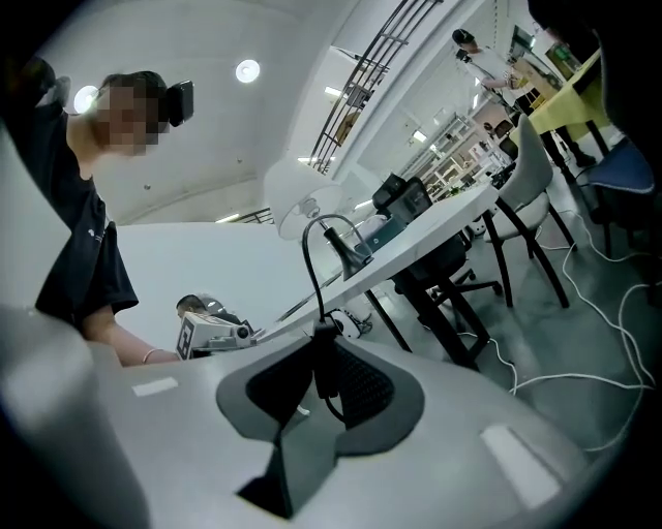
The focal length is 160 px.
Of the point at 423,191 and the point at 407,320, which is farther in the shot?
the point at 407,320

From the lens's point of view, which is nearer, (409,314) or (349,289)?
(349,289)

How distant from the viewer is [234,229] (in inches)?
89.30

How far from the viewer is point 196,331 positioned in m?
0.15

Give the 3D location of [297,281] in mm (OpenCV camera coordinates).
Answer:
(-438, 301, 2291)

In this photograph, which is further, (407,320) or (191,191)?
(191,191)

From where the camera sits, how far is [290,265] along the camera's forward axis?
2394 mm

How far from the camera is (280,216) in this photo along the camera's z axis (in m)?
0.35

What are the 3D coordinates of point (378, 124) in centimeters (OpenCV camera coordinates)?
(94.3, -252.7, 226.9)

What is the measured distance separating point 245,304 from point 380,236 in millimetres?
1834

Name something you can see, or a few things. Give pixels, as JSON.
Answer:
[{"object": "lamp", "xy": [305, 201]}]

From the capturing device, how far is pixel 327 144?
3.37 meters

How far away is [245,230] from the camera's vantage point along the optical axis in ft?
7.72

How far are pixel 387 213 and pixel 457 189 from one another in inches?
89.28

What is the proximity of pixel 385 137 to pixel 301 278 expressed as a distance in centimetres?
321.9

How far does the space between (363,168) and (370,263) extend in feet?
11.23

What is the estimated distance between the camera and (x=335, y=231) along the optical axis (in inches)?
15.95

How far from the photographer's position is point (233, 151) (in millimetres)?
3538
